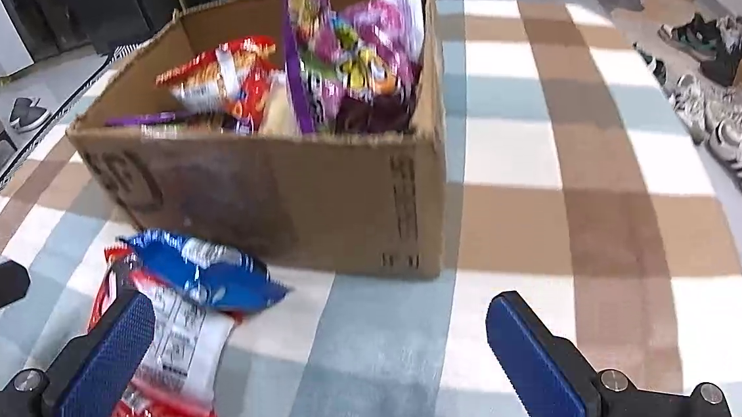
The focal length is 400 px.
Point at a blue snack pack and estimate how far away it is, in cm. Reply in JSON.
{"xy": [215, 276], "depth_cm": 21.1}
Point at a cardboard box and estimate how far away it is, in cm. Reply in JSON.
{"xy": [321, 202], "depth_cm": 20.3}
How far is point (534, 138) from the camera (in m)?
0.30
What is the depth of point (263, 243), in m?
0.25
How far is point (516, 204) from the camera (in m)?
0.26
